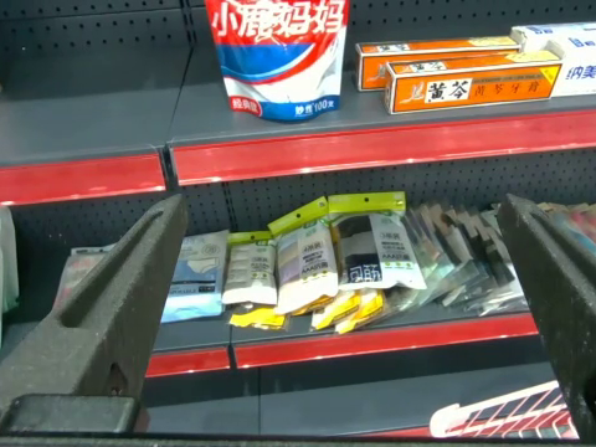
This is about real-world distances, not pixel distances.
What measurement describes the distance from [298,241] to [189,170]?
1.309ft

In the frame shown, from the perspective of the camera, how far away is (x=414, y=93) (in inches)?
16.82

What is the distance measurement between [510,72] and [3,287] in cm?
88.9

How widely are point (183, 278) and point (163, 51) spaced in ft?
1.271

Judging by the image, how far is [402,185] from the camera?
34.25 inches

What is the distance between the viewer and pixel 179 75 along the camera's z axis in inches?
22.10

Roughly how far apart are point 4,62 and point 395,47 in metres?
0.556

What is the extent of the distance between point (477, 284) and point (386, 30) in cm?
46.4

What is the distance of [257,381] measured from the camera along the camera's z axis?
108.0 centimetres

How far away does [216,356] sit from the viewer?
0.721 m

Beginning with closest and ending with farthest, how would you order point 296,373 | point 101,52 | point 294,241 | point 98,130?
point 98,130, point 101,52, point 294,241, point 296,373

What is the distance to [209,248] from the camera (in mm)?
820

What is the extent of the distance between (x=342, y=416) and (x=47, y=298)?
2.359 feet

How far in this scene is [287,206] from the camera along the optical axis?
859mm

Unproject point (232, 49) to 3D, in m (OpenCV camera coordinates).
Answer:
(-0.066, -0.175, 0.415)

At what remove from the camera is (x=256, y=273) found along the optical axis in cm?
77.6

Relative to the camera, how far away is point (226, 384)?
3.534 feet

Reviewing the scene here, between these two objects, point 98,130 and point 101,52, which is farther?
point 101,52

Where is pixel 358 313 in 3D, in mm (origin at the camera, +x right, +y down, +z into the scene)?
(101, 153, 698)

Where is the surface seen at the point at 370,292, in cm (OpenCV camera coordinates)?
(12.2, 11.7, 69.6)

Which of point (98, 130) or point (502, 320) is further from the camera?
point (502, 320)

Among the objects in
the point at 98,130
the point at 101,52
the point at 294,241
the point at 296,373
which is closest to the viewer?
the point at 98,130

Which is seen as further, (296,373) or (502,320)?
(296,373)
